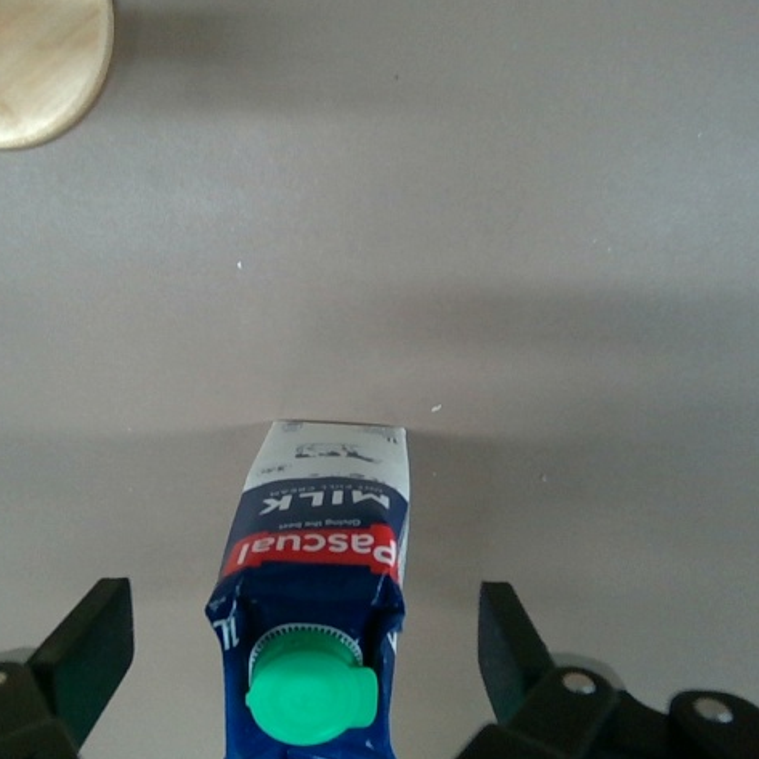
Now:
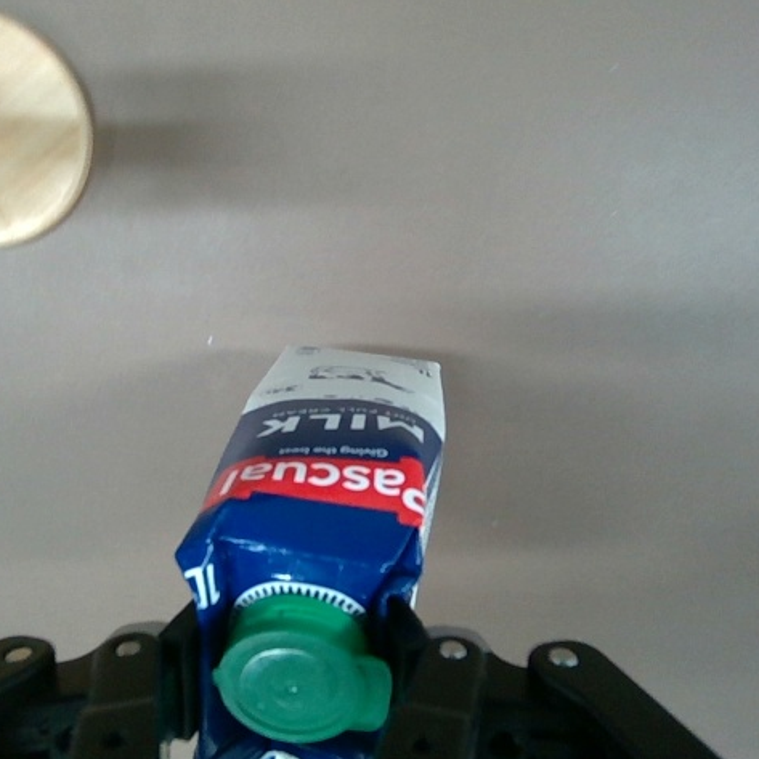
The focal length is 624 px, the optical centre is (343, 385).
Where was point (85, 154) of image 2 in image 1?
[106, 44]
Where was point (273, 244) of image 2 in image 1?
[314, 157]
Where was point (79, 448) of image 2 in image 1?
[91, 380]
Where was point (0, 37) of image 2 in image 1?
out of view
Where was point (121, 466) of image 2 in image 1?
[136, 401]
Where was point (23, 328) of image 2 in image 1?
[31, 243]
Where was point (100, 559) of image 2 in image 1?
[111, 503]
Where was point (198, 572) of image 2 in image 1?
moved
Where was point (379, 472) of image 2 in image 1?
moved
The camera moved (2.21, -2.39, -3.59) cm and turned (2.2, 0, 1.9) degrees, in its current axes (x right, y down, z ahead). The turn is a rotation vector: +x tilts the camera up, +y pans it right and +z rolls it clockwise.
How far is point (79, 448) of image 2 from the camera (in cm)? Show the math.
Same point in image 1: (91, 380)
Lens distortion: small
Without the rotation = (91, 380) rotated by (-2.2, 0, -1.9) degrees = (91, 412)
Disparity in y = 412 - 448 = -36 px
Pixels from centre = 412 - 385 = 27 px
Depth = (focal length · move down - pixels from centre · move ahead) / disparity = (624 · (-2.39) - 27 · (-3.59)) / (-36) = (-1491.36 - (-96.93)) / (-36) = -1394.43 / (-36) = 38.7 cm
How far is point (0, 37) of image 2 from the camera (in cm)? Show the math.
Same point in image 1: out of view, so can't triangulate
Depth ≈ 33.5 cm
